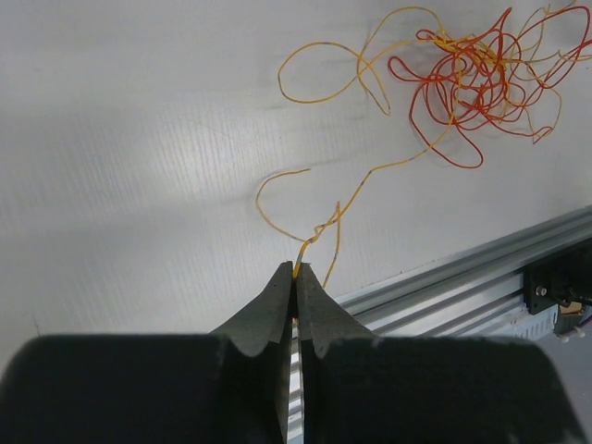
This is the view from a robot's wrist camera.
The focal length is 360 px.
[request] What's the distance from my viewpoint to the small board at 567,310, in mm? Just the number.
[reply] 507
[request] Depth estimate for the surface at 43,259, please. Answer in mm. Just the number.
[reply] 252
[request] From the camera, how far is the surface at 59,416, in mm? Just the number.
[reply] 29
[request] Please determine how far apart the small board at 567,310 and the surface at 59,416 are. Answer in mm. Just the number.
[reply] 648
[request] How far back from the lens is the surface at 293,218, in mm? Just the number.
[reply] 317
